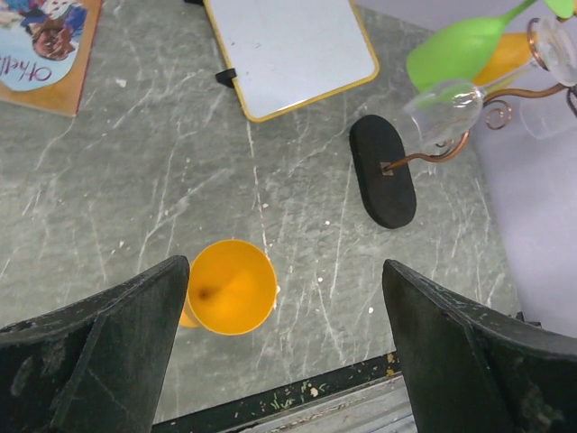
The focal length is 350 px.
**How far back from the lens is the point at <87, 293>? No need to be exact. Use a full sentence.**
In this image, the depth of the point at <87, 293> is roughly 40 cm.

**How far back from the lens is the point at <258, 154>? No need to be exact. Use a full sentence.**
In this image, the depth of the point at <258, 154> is roughly 55 cm.

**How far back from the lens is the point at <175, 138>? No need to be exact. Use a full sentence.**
In this image, the depth of the point at <175, 138> is roughly 49 cm.

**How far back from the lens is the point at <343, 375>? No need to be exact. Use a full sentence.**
In this image, the depth of the point at <343, 375> is roughly 54 cm.

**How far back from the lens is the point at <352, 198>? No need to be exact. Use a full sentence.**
In this image, the depth of the point at <352, 198> is roughly 61 cm.

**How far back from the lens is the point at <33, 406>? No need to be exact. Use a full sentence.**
In this image, the depth of the point at <33, 406> is roughly 6 cm.

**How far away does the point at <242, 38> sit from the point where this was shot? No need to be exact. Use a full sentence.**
The camera is separated from the point at <242, 38> by 53 cm.

